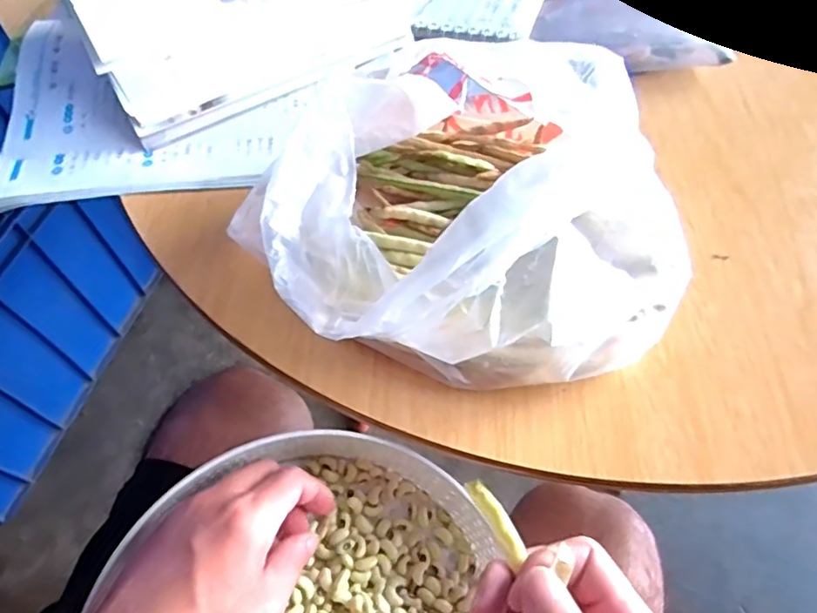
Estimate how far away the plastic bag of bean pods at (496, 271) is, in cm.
35.9
